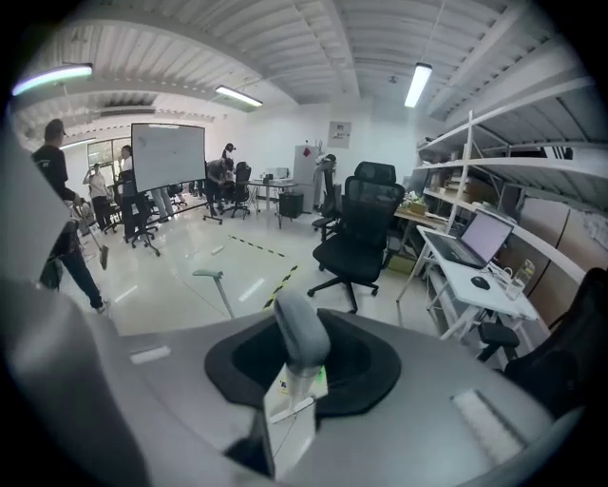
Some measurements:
Q1. Estimate depth: the point at column 239, row 188. Measure in metres.
A1. 2.66 meters.

Q2. Quick one: the point at column 230, row 121 or the point at column 387, row 148, which is farther out from the camera?
A2. The point at column 230, row 121.

Q3. Range to the point at column 221, row 180? Measure in metres.
A3. 2.61 meters.

Q4. depth from camera for the point at column 180, row 204
Measure in metres.
A4. 3.51 meters.

